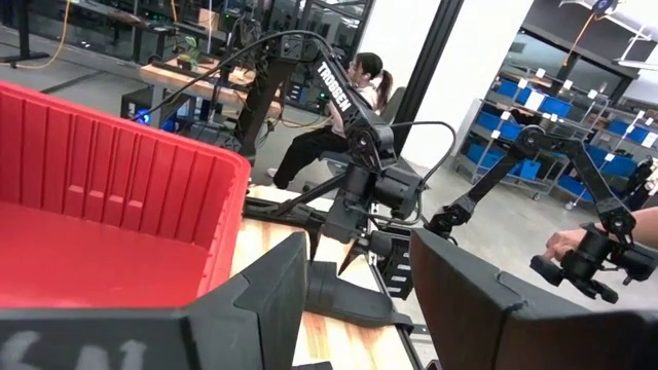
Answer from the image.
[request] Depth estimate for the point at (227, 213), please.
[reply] 1.5 ft
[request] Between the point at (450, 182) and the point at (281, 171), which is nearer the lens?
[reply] the point at (281, 171)
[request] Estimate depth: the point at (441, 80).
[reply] 15.4 ft
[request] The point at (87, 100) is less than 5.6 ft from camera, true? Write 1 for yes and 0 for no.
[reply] 0
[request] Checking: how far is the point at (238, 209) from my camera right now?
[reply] 1.5 ft
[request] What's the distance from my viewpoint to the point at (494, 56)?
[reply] 15.2 ft
